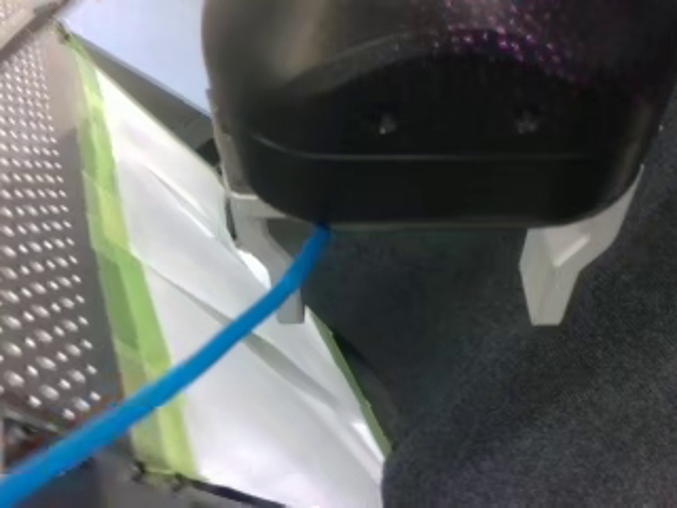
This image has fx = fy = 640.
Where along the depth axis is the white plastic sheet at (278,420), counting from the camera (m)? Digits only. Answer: 0.560
